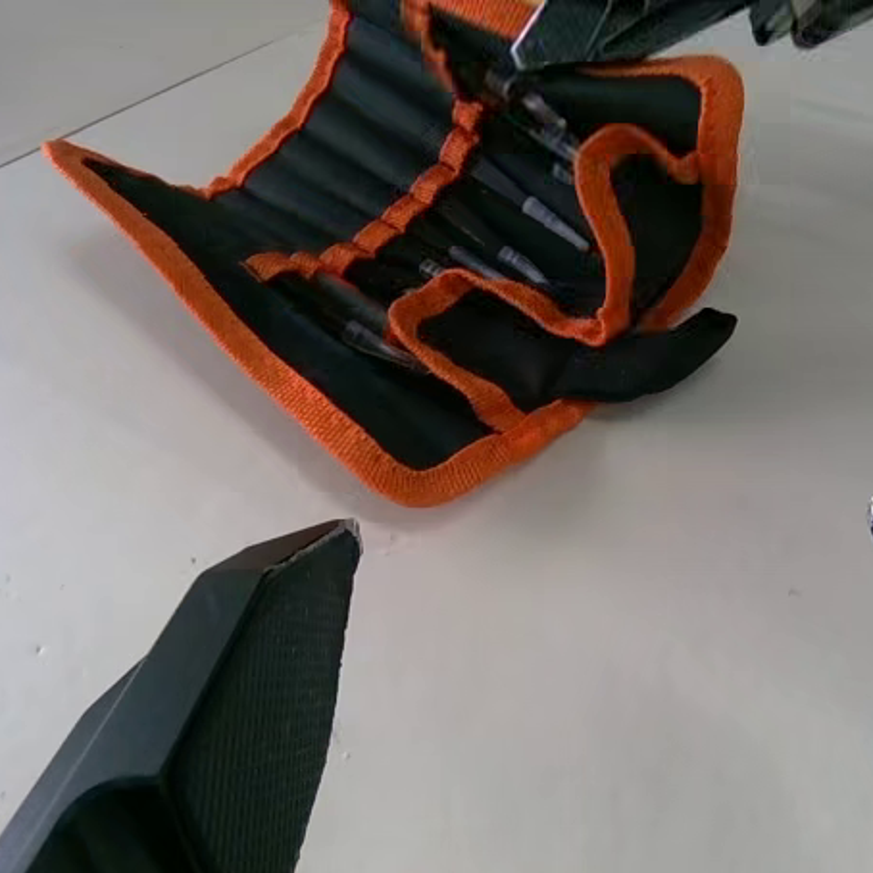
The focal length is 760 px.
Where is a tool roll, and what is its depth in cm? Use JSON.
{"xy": [460, 250], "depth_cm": 23.3}
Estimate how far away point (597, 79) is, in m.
0.195
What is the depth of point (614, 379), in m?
0.202
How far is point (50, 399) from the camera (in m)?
0.207
